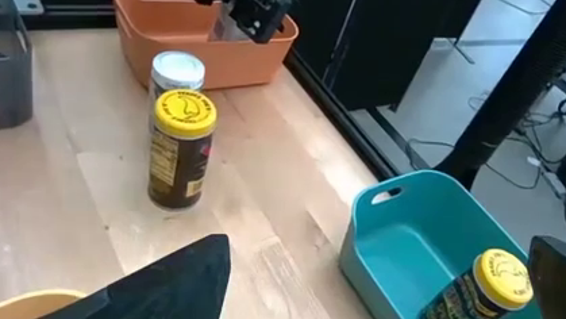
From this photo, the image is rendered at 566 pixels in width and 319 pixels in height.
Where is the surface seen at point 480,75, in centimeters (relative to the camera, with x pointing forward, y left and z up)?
(279.7, -131.9, 56.6)

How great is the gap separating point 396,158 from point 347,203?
1484 millimetres

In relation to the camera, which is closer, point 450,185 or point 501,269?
point 501,269

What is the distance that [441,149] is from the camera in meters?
2.070

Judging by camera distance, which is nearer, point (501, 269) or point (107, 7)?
point (501, 269)

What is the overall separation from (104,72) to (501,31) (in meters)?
3.583

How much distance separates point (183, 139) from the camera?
36.6 centimetres

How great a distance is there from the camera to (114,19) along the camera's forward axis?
23.75 inches

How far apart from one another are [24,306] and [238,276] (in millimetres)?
169

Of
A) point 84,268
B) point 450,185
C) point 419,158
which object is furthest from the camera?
point 419,158

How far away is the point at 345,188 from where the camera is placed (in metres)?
0.504

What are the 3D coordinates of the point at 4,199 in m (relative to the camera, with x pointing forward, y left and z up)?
(0.395, 0.231, -0.034)

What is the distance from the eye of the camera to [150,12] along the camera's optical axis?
0.582 metres

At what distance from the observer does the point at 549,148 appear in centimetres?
236.6

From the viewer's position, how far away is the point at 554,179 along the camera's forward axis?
7.064 feet

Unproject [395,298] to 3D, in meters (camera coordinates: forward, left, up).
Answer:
(0.411, -0.110, -0.135)

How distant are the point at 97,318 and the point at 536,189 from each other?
2.374m

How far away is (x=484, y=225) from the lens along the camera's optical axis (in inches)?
16.32

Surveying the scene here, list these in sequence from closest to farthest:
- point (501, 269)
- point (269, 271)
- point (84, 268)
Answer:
point (501, 269), point (84, 268), point (269, 271)

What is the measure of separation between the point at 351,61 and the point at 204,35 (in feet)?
4.008

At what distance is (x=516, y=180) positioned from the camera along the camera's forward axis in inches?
80.94

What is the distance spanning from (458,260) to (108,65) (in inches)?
18.13
